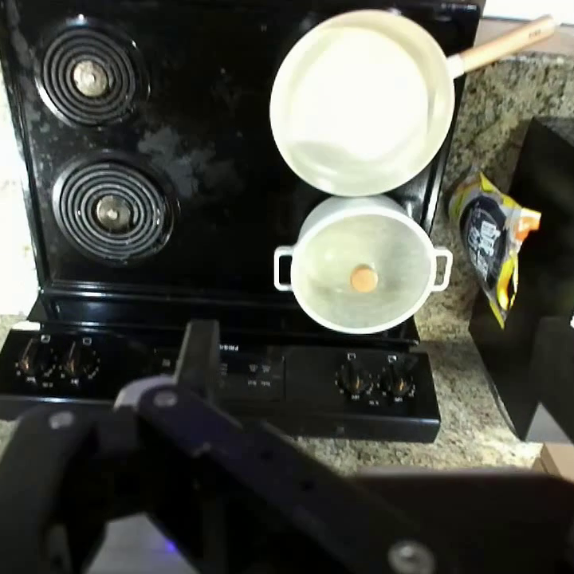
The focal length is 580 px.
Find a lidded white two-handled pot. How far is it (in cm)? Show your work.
Pixel: (335, 263)
Endpoints: (292, 265), (434, 265)
Span in pixels = 434 - 292 = 142 px
Real span ~ 24.1 cm
Distance = focal length * real span / span in pixels = 580 * 24.1 / 142 = 98.4 cm
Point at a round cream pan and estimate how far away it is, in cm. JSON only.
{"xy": [363, 104], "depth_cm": 97.0}
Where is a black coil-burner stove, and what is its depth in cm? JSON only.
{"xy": [219, 240], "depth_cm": 111.9}
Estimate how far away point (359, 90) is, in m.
0.957
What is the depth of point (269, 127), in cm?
100.4
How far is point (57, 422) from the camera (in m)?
0.105
